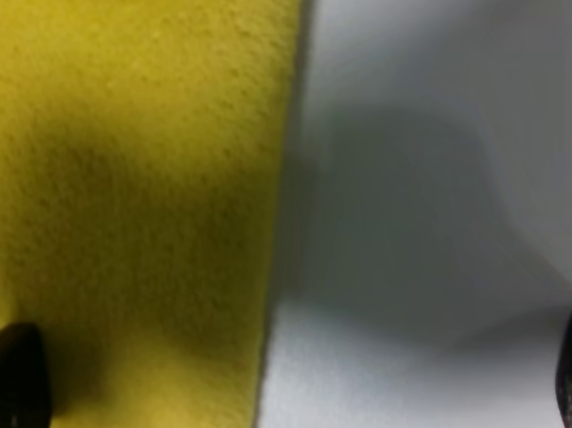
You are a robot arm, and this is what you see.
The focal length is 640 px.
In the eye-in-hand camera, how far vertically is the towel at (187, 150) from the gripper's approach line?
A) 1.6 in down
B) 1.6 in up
B) 1.6 in up
